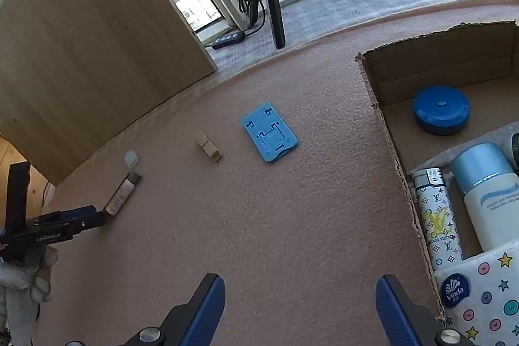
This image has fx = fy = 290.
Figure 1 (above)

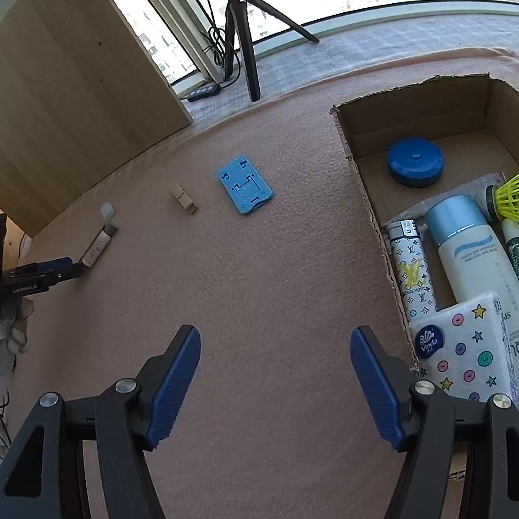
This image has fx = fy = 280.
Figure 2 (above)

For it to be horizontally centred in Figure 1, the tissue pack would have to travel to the left.
